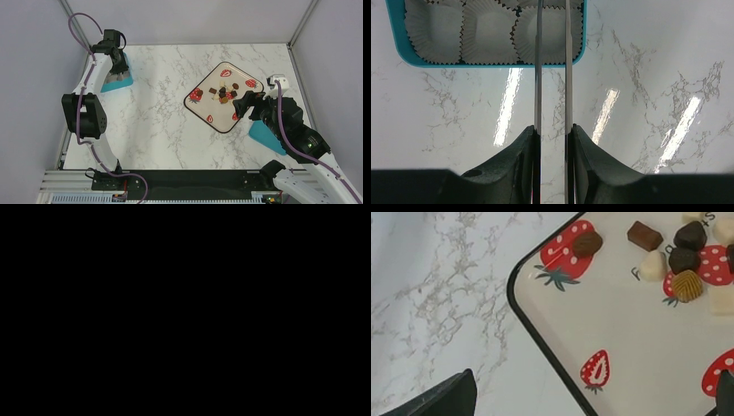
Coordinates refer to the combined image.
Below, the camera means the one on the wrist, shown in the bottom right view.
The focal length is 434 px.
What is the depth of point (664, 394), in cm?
40.9
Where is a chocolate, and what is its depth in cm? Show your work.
Location: (690, 262)
Edge pixels: (668, 260), (700, 260)
Size in pixels = 700 - 668 = 32 px
Physical size: about 3.2 cm
Distance = focal length * physical size / size in pixels = 434 * 3.2 / 32 = 43.4 cm
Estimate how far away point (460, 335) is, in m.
0.50
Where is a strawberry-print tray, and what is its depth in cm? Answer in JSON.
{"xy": [634, 349], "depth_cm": 43.3}
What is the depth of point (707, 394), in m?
0.40
